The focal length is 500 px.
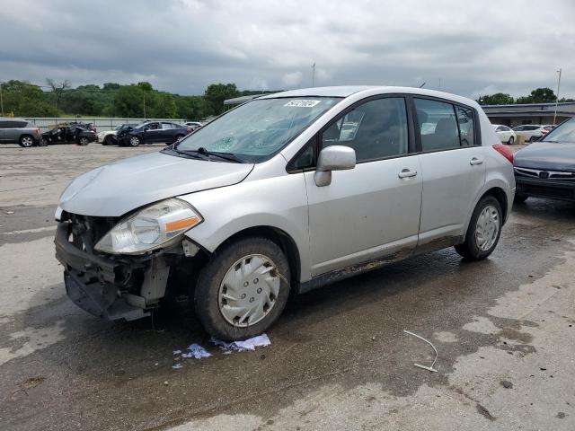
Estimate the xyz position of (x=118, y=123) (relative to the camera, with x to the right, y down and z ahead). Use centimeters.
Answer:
(-2003, -1089, 5925)

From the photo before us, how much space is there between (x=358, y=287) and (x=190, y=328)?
5.58 feet

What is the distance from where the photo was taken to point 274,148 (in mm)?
3676

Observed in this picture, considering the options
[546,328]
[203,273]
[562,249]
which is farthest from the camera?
[562,249]

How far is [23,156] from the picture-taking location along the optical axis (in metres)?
20.7

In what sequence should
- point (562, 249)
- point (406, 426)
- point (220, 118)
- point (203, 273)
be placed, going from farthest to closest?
point (562, 249) > point (220, 118) > point (203, 273) > point (406, 426)

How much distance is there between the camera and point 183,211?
3088 mm

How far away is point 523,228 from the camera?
7.41 meters

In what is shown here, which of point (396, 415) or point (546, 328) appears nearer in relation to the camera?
point (396, 415)

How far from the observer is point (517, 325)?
3900 millimetres

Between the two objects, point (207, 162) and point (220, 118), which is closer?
point (207, 162)

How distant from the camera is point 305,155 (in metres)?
3.69

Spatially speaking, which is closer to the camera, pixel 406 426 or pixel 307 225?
pixel 406 426

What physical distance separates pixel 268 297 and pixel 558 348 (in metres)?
2.06

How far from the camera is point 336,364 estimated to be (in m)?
3.25

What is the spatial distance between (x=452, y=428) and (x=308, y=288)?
1.49m

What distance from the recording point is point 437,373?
124 inches

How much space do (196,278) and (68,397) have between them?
1002 millimetres

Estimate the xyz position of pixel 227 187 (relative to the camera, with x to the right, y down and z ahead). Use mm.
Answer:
(-394, -187, 3307)

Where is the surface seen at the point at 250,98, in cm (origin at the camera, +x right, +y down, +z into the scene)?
(-38, -121, 516)

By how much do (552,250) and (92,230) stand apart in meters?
5.39

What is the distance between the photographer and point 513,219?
8070mm

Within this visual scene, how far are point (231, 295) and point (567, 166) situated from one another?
22.0 feet
